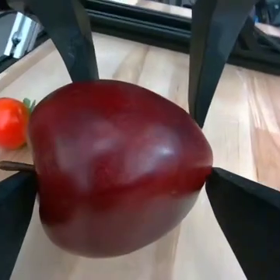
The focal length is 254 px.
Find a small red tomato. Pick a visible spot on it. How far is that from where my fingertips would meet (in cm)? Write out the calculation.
Where the fingertips would meet: at (128, 181), depth ≈ 10.9 cm
Small red tomato: at (5, 123), depth ≈ 15.5 cm
Ahead = object depth − fingertip depth = 15.5 − 10.9 = 4.6 cm
Right of the fingertips ≈ -7.1 cm
Down from the fingertips ≈ -2.8 cm
Distance = √(ahead² + right² + down²) = √(4.6² + (-7.1)² + (-2.8)²) = 8.9 cm
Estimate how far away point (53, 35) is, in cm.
12.1
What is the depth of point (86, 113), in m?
0.086
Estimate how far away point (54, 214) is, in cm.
8.6
